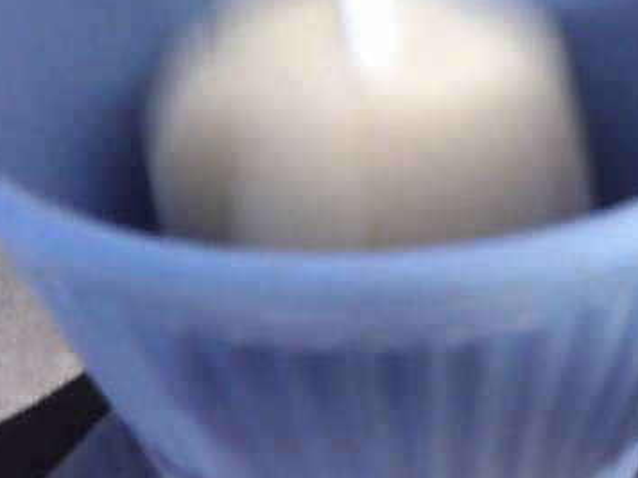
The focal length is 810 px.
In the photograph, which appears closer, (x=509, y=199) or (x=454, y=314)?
(x=454, y=314)

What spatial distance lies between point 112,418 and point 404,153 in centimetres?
5.0

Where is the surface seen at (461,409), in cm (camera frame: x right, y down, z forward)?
(1.1, 1.3, 6.1)

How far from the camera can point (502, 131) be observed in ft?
0.373

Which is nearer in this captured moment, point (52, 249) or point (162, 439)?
point (52, 249)

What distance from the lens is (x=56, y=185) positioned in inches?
3.61

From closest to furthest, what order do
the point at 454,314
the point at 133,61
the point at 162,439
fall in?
the point at 454,314 → the point at 162,439 → the point at 133,61

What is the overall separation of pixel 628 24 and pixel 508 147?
2.4 cm

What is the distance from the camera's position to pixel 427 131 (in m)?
0.113

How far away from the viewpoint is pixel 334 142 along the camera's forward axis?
112mm

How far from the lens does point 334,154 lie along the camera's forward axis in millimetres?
111

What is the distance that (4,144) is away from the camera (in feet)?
0.268

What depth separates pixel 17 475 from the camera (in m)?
0.074

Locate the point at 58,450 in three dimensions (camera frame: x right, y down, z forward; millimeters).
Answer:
(-24, 20, 81)

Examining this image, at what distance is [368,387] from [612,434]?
28 millimetres

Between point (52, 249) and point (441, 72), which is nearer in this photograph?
point (52, 249)

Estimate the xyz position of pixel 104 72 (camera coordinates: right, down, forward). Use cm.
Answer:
(-2.6, -2.0, 10.0)

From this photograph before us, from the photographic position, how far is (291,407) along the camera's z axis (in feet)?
0.201

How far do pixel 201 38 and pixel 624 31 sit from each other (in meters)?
0.057

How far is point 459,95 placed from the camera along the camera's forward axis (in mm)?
114

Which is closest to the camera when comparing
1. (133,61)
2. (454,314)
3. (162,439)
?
(454,314)

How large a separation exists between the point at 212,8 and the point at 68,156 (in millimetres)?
30

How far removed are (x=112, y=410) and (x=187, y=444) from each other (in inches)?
0.87
